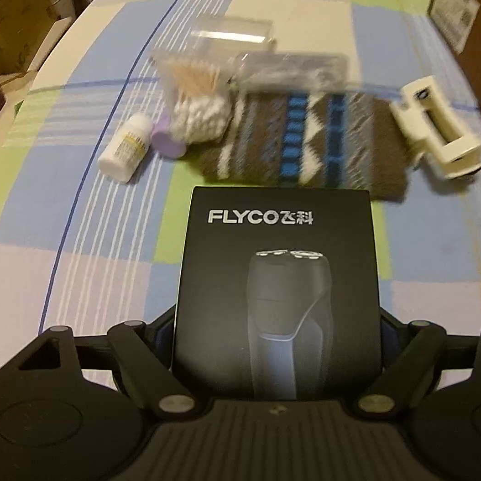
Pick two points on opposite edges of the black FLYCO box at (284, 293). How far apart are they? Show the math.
True size ≈ 7.5 cm
Endpoints: (179, 291), (378, 296)
Size in pixels = sqrt((378 - 179)^2 + (296 - 291)^2) = 199 px
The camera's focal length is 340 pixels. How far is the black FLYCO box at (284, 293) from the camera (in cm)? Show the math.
Distance from the camera = focal length * true size / size in pixels = 340 * 7.5 / 199 = 12.8 cm
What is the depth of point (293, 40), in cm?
31.2
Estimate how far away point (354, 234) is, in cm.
13.3
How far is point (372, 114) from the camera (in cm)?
24.0
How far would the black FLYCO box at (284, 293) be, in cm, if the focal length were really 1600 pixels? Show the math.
Distance from the camera = focal length * true size / size in pixels = 1600 * 7.5 / 199 = 60.3 cm
